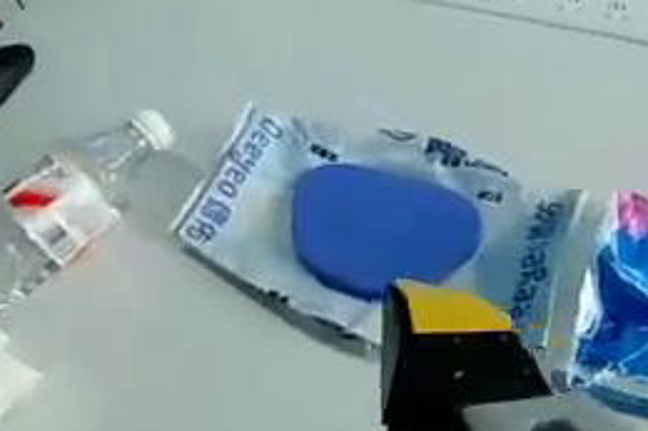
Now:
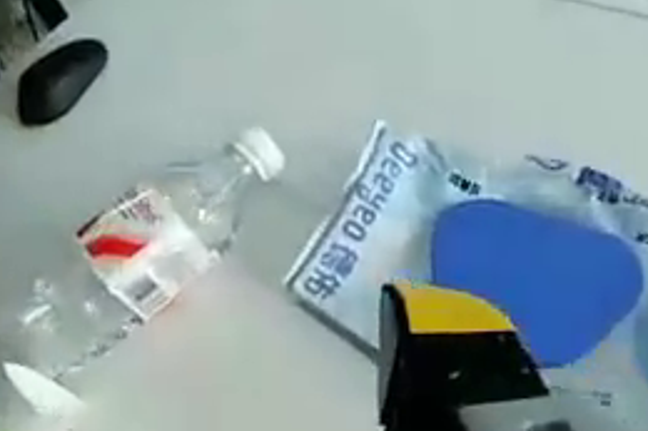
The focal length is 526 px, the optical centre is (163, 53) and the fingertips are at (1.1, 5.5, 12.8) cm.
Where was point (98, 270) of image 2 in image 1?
[20, 221]
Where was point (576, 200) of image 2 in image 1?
[423, 164]
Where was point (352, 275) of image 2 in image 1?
[227, 225]
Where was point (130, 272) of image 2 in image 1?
[45, 220]
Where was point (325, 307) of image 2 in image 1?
[203, 249]
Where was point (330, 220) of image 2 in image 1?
[207, 180]
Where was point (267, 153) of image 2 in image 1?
[159, 129]
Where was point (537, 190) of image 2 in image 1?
[387, 156]
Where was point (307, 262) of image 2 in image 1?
[189, 214]
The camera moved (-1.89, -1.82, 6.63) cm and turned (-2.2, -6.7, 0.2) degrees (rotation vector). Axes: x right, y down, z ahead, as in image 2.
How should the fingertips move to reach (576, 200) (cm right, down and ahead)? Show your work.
Match in image 1: (423, 164)
Lens distortion: too large to triangulate
Depth by eye ≈ 18.6 cm
Right of the camera ≈ 19.8 cm
Down from the camera ≈ 7.0 cm
From the fingertips = (right, down, depth) - fingertips = (19.8, 7.0, 18.6) - (1.1, 5.5, 12.8) = (18.7, 1.5, 5.8) cm
Between the fingers? no
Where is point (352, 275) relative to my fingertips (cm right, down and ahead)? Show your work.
Match in image 1: (227, 225)
Lens distortion: too large to triangulate
Depth by eye ≈ 22.2 cm
Right of the camera ≈ 9.0 cm
Down from the camera ≈ 10.5 cm
From the fingertips = (right, down, depth) - fingertips = (9.0, 10.5, 22.2) - (1.1, 5.5, 12.8) = (7.9, 5.0, 9.4) cm
Between the fingers? no
